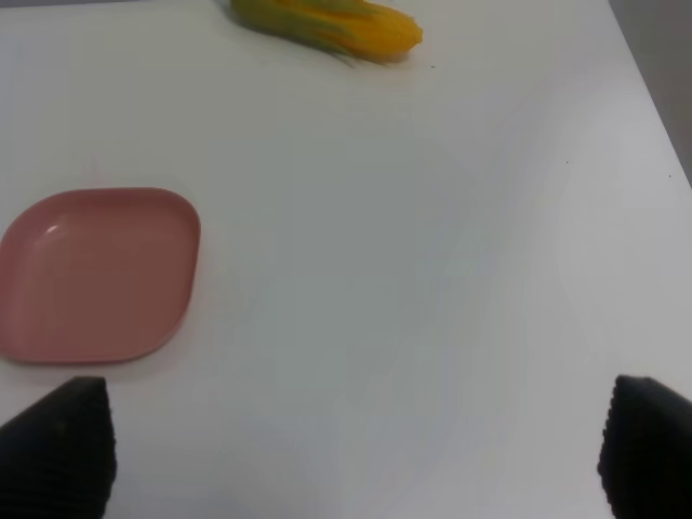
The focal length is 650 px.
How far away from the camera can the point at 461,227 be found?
18.15 inches

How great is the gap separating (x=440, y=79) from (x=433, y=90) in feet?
0.053

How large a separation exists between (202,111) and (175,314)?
0.650 feet

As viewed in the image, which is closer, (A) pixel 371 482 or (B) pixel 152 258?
(A) pixel 371 482

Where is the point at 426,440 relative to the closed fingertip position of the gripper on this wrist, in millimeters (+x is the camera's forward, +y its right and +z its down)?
(250, 42, 69)

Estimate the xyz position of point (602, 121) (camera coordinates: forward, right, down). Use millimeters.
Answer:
(521, 205, -112)

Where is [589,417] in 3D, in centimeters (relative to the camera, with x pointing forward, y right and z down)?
(37.5, 14.0, 8.8)

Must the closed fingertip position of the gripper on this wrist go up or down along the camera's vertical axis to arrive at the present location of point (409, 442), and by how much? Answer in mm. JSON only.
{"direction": "down", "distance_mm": 70}

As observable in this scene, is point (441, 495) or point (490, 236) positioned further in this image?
point (490, 236)

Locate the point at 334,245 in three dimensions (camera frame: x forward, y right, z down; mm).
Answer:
(454, -6, -12)

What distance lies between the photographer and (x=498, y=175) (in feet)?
1.607

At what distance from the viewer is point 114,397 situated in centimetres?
39.0

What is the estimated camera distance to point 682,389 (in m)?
0.383

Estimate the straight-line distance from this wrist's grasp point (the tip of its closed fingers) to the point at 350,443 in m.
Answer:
0.260

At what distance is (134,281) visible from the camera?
0.437m

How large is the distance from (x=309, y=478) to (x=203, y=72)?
0.370 m

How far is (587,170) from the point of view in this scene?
19.29 inches

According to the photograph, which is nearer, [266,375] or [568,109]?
[266,375]

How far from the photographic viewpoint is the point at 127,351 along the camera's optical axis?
0.406 m

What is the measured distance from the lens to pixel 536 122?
1.713ft

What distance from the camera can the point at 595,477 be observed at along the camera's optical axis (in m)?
0.355

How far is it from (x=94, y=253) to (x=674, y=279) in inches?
15.29

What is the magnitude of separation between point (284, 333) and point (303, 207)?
106mm

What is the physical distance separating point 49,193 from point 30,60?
176 mm

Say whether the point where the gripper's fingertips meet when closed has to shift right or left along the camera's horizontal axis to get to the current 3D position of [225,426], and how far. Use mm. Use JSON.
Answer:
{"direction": "left", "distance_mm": 73}
